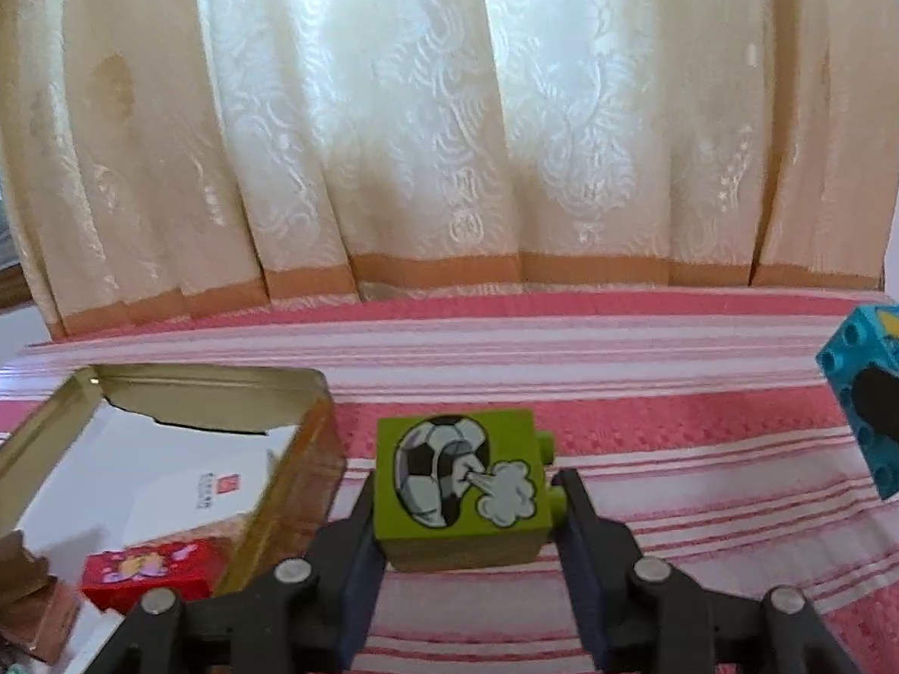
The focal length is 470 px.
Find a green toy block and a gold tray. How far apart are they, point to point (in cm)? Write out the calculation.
Green toy block: at (462, 492), depth ≈ 9.8 cm
Gold tray: at (200, 396), depth ≈ 24.3 cm
Gap across the image ≈ 16.0 cm
Depth gap = 24.3 - 9.8 = 14.5 cm
Total distance = √(gap across the image² + depth gap²) = √(16.0² + 14.5²) = 21.6 cm
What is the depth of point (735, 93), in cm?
33.5
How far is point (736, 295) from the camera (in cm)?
42.6
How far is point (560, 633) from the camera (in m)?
0.153
